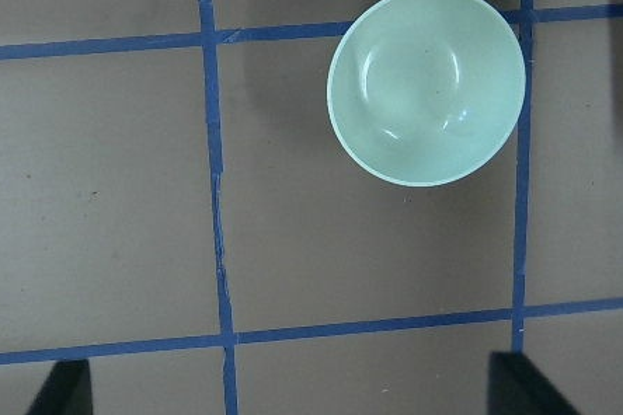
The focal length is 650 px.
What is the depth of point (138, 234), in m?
0.503
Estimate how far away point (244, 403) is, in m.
0.536
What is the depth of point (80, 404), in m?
0.136
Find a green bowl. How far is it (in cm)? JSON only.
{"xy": [425, 77], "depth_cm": 48.9}
